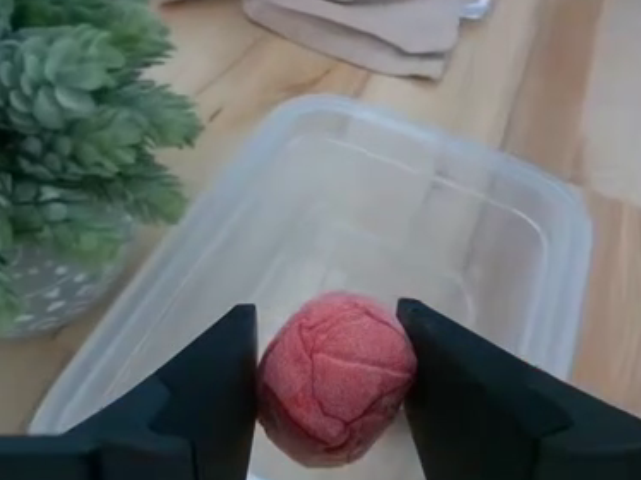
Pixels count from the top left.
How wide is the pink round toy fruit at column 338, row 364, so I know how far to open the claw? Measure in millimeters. around 23 millimeters
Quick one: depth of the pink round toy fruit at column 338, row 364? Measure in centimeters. around 8.5 centimeters
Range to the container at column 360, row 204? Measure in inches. around 10.2 inches
